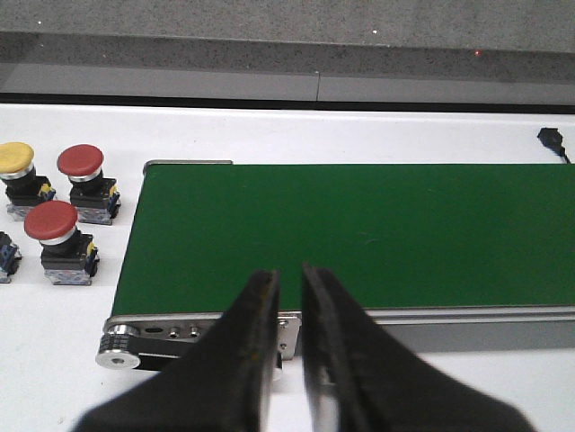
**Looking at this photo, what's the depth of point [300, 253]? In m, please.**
0.339 m

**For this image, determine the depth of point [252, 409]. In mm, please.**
69 mm

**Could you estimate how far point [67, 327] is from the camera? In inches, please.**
14.1 in

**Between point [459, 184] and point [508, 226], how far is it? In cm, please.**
5.6 cm

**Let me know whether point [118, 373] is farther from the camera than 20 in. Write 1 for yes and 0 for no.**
0

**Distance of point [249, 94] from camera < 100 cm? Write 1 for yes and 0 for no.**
1

